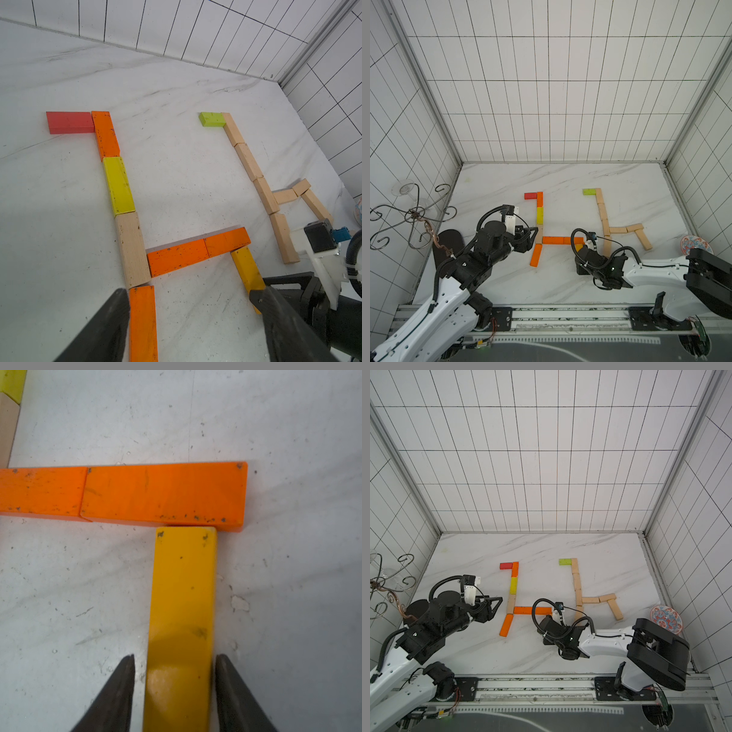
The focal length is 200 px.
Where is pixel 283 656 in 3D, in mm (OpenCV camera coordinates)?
(44, 42, 89)

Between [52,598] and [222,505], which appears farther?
[52,598]

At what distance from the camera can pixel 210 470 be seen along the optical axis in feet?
0.302

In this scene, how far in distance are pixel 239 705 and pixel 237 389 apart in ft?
0.431

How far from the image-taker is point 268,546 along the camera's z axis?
0.095 meters

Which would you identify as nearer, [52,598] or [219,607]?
[219,607]

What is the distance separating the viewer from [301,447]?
3.76 inches

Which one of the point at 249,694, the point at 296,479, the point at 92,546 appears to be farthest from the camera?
the point at 92,546

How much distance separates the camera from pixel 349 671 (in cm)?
8.3

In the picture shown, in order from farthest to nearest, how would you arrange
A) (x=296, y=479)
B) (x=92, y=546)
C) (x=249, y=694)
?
(x=92, y=546) → (x=296, y=479) → (x=249, y=694)

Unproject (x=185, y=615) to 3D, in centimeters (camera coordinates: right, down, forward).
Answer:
(0.2, 2.5, 8.4)

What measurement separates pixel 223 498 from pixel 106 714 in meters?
0.085

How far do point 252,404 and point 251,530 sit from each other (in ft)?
0.197

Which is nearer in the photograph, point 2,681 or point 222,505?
point 222,505

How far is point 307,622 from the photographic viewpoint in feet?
0.288

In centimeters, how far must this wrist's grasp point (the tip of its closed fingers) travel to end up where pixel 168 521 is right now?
6.3

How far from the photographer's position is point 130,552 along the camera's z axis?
0.368ft

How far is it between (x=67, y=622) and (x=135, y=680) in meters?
0.051

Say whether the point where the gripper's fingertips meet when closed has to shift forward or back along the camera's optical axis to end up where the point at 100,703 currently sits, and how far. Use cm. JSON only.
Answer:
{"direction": "back", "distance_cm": 3.0}

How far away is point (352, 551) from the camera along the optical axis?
8.7 cm

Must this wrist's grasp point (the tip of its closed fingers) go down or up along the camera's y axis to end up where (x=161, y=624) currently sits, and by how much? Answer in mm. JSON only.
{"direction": "up", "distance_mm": 21}

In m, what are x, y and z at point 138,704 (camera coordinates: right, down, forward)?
(-0.022, 0.072, 0.102)

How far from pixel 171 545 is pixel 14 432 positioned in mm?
158

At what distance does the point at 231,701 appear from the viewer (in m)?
0.072

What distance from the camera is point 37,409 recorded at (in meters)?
0.143

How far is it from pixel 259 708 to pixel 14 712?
14.3 centimetres

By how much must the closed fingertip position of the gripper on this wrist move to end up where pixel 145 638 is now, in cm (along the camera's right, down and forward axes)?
(-1.6, -0.8, 0.9)
